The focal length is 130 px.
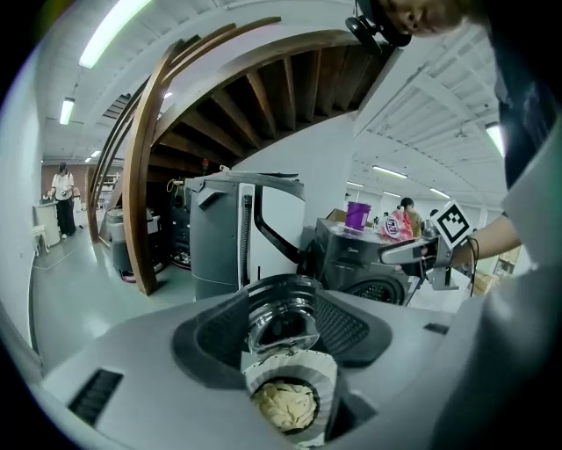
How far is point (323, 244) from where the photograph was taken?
0.65m

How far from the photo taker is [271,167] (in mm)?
1779

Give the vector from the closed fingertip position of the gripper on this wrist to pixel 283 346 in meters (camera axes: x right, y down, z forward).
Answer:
(0.000, 0.387, 0.270)

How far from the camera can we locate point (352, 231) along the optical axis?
662 millimetres

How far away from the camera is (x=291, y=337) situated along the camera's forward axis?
1.274ft

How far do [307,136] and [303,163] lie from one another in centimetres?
40.4

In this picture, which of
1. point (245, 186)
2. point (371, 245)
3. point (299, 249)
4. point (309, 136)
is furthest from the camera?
point (309, 136)

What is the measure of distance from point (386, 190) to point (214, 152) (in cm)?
575.9

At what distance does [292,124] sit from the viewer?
142.0 centimetres

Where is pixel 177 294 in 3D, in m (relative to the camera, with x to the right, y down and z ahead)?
(-0.955, 0.641, 0.954)

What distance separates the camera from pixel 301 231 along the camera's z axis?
30.93 inches

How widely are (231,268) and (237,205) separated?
1.119 feet

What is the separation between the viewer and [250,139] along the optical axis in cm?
139.1

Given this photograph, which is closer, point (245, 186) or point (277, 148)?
point (245, 186)

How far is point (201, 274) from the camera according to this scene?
687mm

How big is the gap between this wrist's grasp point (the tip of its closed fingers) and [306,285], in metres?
0.38

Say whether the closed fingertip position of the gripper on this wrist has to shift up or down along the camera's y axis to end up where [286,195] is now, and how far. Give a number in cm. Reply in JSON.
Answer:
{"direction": "up", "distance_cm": 20.4}

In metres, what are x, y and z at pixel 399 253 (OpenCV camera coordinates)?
(0.213, 0.050, 0.187)

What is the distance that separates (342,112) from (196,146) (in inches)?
76.97

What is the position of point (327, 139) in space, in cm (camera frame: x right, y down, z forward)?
(65.2, -122.5, 161.7)

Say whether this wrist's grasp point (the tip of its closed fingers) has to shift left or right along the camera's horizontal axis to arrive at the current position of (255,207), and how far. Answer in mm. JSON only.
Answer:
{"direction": "left", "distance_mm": 133}

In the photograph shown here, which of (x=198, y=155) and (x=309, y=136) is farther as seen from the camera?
(x=309, y=136)

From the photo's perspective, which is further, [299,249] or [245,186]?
[299,249]

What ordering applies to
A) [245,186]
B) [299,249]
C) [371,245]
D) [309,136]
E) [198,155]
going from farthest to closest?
[309,136], [198,155], [299,249], [245,186], [371,245]

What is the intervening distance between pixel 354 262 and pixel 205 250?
2.454ft

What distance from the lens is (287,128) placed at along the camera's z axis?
1.55 metres

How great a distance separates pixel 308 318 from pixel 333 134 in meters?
2.12
